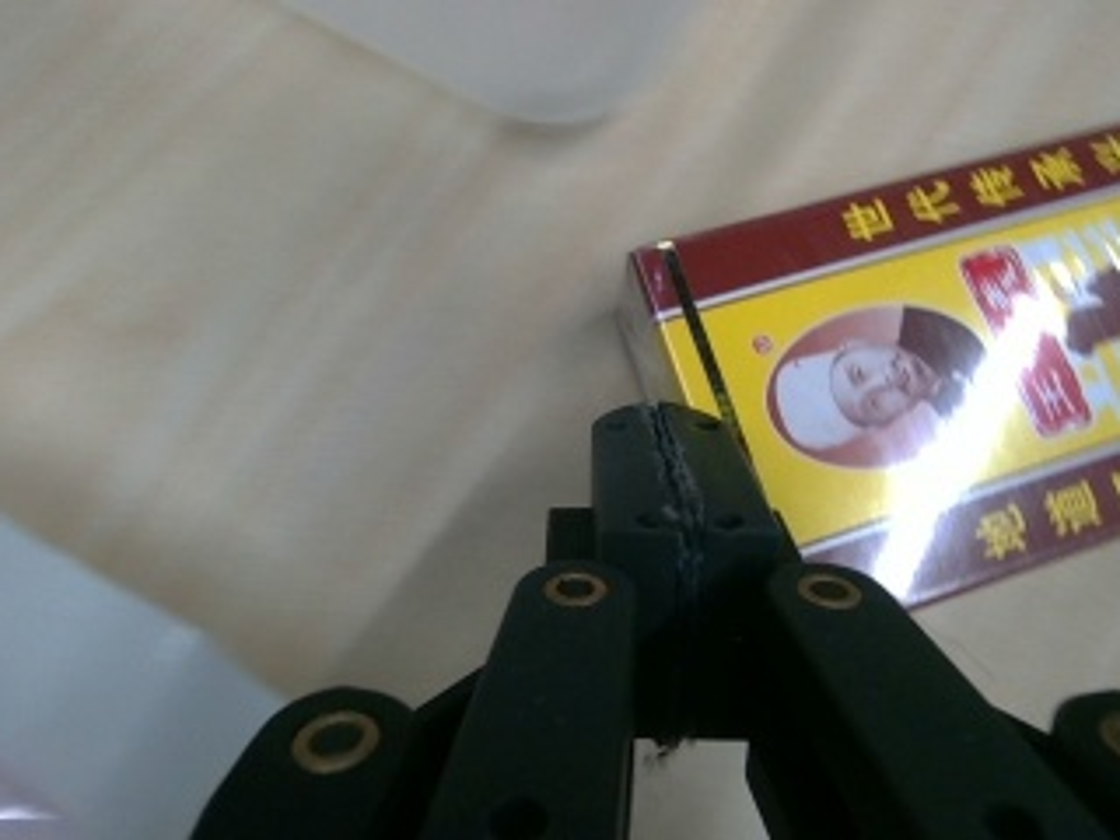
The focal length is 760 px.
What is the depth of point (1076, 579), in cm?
12.7
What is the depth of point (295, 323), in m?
0.129
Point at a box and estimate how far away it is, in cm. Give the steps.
Pixel: (1002, 344)
Endpoints: (963, 167), (1063, 553)
Span in pixels = √((1063 − 963)² + (553 − 167)²) = 399 px
Real span ≈ 7.3 cm
Distance from the camera = focal length × real span ÷ span in pixels = 760 × 7.3 ÷ 399 = 13.9 cm
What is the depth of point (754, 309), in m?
0.134
